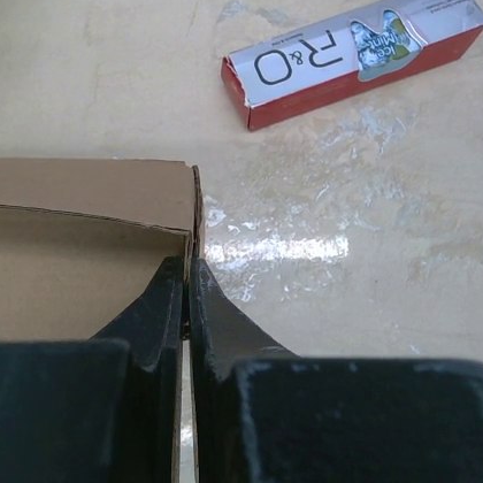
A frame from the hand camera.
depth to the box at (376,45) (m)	0.321
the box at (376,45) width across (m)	0.059
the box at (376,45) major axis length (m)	0.189
